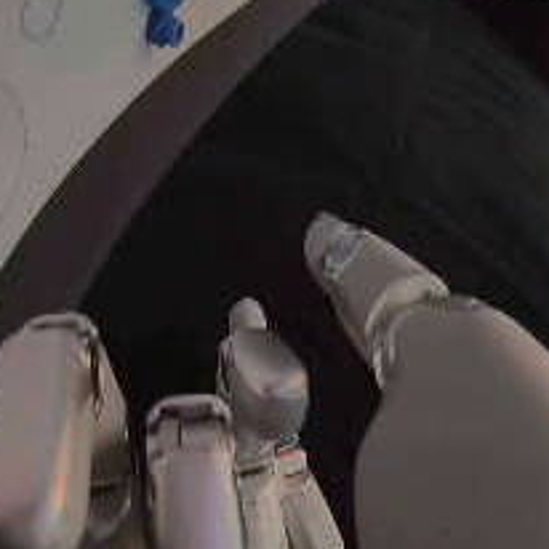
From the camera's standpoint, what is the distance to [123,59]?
220mm

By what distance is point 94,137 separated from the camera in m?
0.229

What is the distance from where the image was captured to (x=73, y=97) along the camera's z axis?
191mm

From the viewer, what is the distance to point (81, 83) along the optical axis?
192mm

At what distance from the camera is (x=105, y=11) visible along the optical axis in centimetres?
18.2

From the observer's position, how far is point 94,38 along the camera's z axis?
185 millimetres

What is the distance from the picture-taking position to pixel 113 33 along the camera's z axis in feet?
0.649

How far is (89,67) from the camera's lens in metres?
0.192
